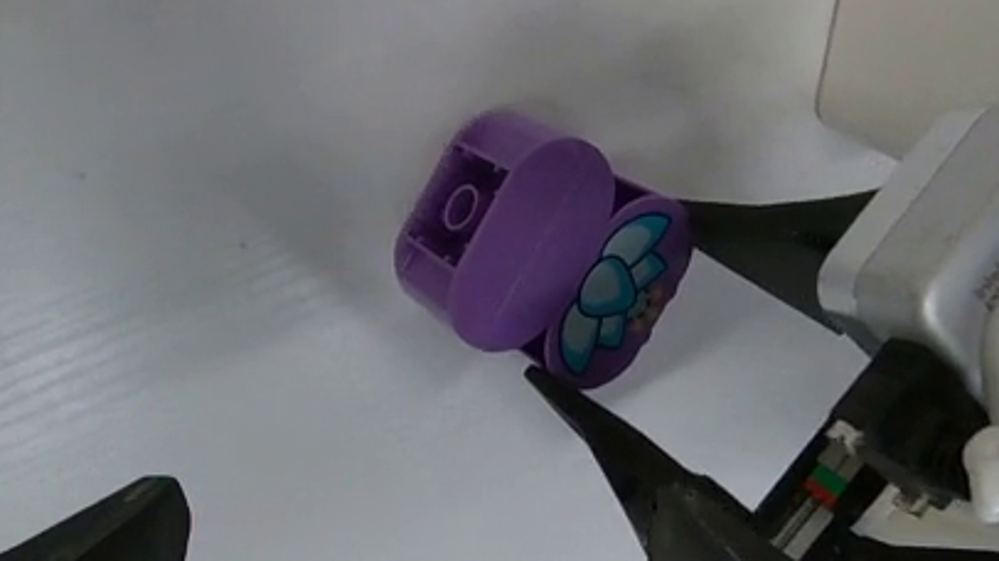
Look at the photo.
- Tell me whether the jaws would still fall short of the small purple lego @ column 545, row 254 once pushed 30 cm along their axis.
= No.
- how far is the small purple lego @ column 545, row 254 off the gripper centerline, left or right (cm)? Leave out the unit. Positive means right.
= +3.3
